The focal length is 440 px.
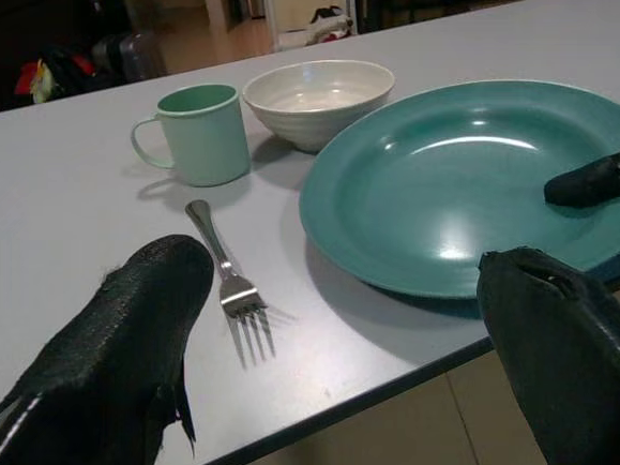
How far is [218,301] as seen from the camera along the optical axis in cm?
27.7

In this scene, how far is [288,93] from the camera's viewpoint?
0.490m

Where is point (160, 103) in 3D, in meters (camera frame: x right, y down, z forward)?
(-0.135, -0.116, 0.385)

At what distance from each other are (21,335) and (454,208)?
0.308 metres

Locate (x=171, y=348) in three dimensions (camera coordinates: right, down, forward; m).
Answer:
(-0.025, 0.021, 0.077)

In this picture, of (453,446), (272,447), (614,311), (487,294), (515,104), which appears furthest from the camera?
(453,446)

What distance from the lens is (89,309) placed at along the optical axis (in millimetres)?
68

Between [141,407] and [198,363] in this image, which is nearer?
[141,407]

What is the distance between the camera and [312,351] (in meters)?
0.243

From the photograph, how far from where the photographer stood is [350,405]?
8.57 inches

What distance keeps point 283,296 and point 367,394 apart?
0.084 m

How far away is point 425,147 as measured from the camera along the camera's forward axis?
1.212 ft

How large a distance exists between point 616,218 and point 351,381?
0.172m

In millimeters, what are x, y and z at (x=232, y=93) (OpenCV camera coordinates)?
(-73, -130, 403)

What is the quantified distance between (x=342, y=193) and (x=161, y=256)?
0.853 ft

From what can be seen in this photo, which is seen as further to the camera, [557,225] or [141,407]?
[557,225]

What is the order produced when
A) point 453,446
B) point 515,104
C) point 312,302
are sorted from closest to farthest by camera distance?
point 312,302 < point 515,104 < point 453,446

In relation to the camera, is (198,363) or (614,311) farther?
(198,363)

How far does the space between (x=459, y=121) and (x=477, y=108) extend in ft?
0.054

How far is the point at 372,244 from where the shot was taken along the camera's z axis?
0.297m

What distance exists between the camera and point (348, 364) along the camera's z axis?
23.3 cm

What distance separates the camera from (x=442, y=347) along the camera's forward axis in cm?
23.3

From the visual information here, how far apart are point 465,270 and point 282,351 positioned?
0.396ft
